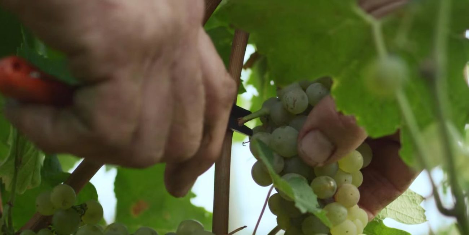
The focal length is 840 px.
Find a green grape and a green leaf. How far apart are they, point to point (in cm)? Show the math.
Green grape: pixel (385, 76), depth ≈ 26.7 cm
Green leaf: pixel (292, 186), depth ≈ 38.9 cm
Offset in the image plane ≈ 5.0 cm
Depth offset = 38.9 − 26.7 = 12.2 cm
Straight-line distance = √(offset in the image plane² + depth offset²) = √(5.0² + 12.2²) = 13.2 cm
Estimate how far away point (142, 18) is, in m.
0.287
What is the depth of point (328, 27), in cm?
33.8
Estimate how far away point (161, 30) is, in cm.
29.3
